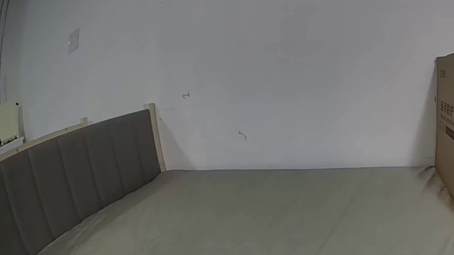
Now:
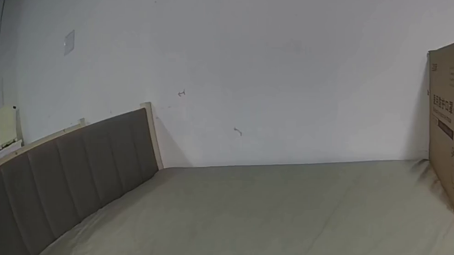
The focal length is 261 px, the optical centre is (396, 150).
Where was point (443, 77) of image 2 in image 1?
[452, 83]
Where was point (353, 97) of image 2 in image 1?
[360, 102]
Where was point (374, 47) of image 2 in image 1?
[382, 52]
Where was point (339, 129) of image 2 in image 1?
[345, 135]
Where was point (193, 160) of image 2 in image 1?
[196, 163]
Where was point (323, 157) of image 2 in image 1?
[328, 162]
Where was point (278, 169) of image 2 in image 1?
[283, 174]
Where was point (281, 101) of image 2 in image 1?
[287, 105]
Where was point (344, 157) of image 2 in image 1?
[350, 162]
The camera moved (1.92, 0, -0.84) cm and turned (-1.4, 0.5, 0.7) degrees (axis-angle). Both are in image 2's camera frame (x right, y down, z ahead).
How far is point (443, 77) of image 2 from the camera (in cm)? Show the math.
In image 1: (452, 83)
Lens distortion: small
Without the rotation = (452, 83) rotated by (1.4, -0.5, -0.7) degrees = (449, 76)
Parallax in x = 449 - 443 = 6 px, too small to triangulate
Estimated depth: about 90.1 cm
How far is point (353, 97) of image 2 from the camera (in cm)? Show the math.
In image 1: (360, 102)
Lens distortion: small
Without the rotation = (360, 102) rotated by (1.4, -0.5, -0.7) degrees = (357, 96)
Parallax in x = 357 - 353 = 4 px, too small to triangulate
Estimated depth: about 113.5 cm
